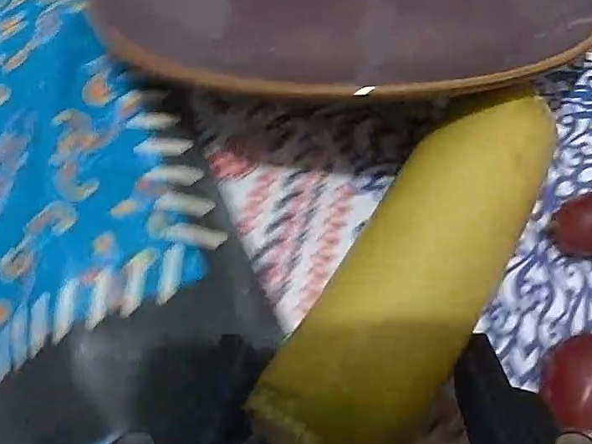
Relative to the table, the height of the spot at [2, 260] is 0.0 cm.
